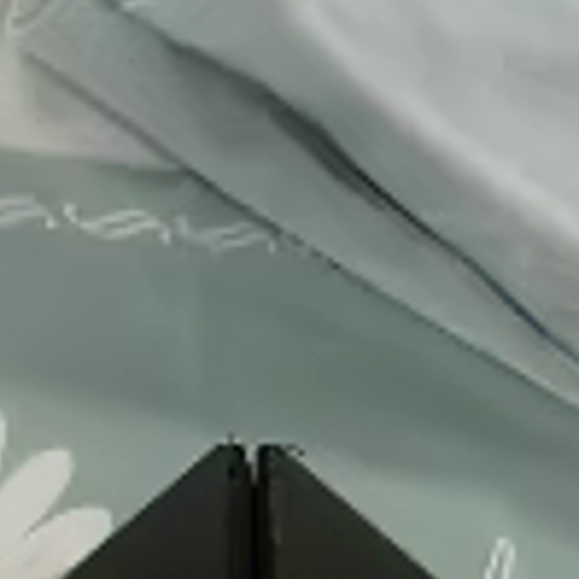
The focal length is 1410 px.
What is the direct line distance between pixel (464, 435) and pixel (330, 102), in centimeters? I get 11.3 cm.
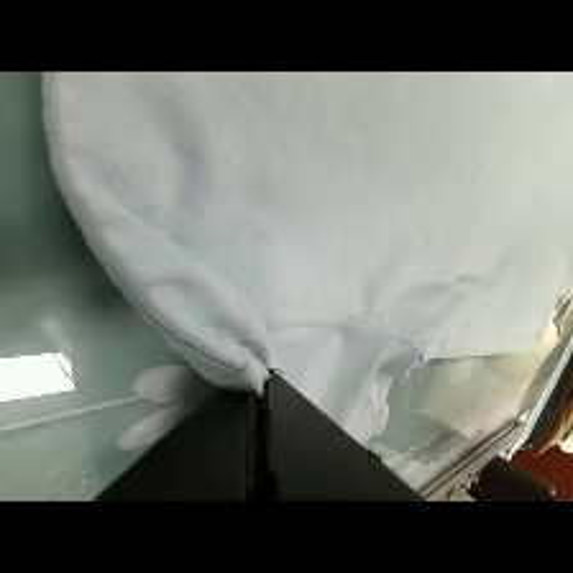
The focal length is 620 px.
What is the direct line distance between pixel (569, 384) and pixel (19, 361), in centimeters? I get 105.5 cm.
